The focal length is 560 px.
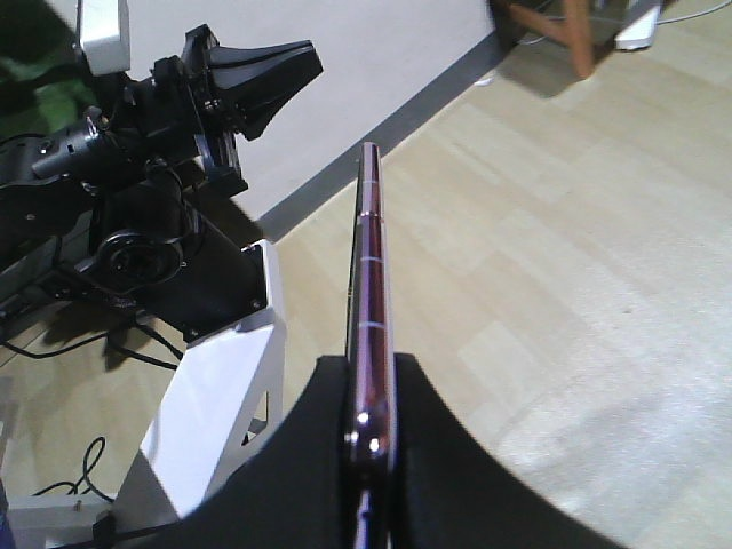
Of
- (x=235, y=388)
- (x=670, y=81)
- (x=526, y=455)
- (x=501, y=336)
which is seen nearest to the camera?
(x=235, y=388)

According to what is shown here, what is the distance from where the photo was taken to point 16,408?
1.72 m

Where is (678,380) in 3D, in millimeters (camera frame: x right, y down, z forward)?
(588, 238, 1089)

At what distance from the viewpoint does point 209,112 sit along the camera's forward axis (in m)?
0.37

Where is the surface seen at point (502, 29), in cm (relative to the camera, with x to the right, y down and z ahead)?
(39.9, -67.6, 170.6)

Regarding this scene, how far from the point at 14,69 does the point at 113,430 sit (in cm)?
92.4

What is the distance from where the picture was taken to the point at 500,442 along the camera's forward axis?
1145 mm

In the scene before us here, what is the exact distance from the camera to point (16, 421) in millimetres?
1687

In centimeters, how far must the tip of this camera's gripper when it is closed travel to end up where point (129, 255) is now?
31.1

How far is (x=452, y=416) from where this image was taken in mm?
92

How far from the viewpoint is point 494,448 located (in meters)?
1.14

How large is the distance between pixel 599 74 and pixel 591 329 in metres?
0.79

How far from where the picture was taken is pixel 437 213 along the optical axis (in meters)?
1.54

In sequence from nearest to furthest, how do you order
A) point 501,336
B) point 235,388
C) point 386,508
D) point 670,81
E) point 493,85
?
point 386,508 → point 235,388 → point 501,336 → point 670,81 → point 493,85

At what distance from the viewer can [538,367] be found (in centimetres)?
120.1

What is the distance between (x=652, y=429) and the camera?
105.9cm

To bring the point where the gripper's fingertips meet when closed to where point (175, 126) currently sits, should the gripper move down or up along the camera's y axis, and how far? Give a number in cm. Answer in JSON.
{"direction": "up", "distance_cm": 11.3}

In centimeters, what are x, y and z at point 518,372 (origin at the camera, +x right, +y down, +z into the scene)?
(31.9, 24.9, 121.2)

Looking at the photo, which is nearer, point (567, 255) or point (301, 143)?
point (567, 255)

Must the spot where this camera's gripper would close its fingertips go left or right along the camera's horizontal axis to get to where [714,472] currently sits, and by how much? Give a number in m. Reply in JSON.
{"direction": "right", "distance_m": 0.593}

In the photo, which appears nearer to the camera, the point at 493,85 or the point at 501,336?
the point at 501,336

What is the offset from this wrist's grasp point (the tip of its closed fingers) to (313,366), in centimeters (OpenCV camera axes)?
(-13.5, 24.6, 128.6)

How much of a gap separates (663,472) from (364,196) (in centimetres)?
106.2

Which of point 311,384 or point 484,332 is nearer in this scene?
point 311,384

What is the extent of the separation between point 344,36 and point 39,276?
47.34 inches

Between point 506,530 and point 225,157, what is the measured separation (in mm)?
341

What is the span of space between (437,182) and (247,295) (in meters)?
1.15
